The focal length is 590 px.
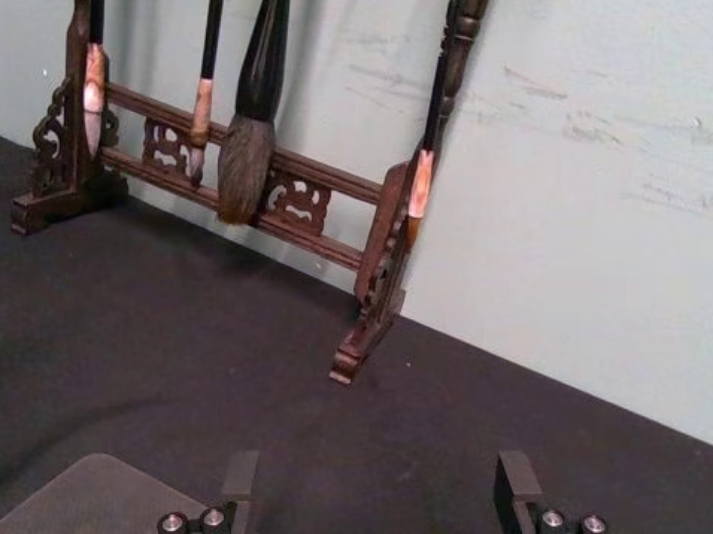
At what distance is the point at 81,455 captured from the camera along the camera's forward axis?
0.26 metres

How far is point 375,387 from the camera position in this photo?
352 millimetres

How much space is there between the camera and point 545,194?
36.3 cm

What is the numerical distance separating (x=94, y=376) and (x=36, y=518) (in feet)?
0.29

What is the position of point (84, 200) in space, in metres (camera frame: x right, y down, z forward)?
(-0.207, -0.050, 0.444)

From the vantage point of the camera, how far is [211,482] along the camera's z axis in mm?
264

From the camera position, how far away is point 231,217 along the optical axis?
14.36 inches

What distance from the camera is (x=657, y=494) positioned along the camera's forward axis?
324 millimetres

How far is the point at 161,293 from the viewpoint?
0.39 metres

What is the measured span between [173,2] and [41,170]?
154mm

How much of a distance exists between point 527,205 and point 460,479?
172mm

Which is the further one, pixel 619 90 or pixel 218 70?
pixel 218 70

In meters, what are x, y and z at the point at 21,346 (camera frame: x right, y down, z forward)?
(-0.181, 0.043, 0.313)

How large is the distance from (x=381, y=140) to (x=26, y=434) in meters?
0.27

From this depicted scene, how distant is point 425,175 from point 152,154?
0.651 ft

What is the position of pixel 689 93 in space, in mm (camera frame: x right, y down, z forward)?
(177, -92, 314)

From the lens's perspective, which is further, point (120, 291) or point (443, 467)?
point (120, 291)

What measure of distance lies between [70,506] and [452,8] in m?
0.28

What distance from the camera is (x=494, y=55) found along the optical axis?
1.142 feet

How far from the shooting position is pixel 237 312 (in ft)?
1.27
